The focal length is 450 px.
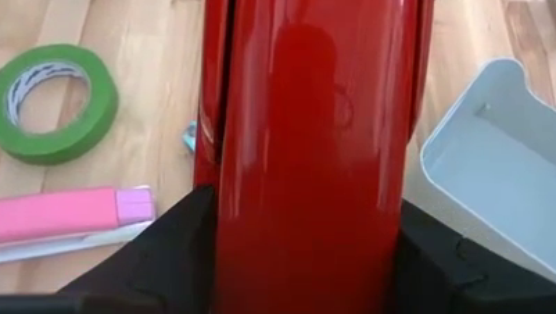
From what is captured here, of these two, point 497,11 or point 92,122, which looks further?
point 497,11

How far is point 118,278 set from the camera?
6.1cm

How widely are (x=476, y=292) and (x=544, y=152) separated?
41.7 centimetres

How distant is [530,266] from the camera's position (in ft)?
1.057

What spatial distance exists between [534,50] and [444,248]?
1.585 feet

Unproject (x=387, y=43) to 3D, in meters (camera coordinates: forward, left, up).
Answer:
(0.075, -0.018, 0.019)

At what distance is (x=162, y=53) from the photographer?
0.456 metres

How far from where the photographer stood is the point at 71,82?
43.8cm

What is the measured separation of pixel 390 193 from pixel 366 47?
2.5 cm

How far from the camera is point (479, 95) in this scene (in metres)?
0.402

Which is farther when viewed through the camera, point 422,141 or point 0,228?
point 422,141

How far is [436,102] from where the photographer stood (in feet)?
1.469

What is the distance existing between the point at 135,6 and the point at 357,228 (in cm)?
47.0

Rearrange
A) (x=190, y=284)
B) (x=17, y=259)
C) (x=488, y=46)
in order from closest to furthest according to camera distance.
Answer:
(x=190, y=284), (x=17, y=259), (x=488, y=46)

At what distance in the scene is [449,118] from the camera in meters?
0.387

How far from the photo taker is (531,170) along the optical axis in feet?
1.383

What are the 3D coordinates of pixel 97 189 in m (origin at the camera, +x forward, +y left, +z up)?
(0.342, 0.140, -0.025)

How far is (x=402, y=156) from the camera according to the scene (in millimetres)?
80

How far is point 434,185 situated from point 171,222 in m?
0.291

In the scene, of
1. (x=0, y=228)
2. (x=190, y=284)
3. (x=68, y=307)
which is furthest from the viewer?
(x=0, y=228)

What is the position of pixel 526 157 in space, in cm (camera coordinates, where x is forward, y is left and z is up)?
(42.6, -22.5, 0.0)

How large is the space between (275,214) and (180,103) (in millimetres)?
374

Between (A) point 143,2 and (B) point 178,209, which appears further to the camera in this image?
(A) point 143,2
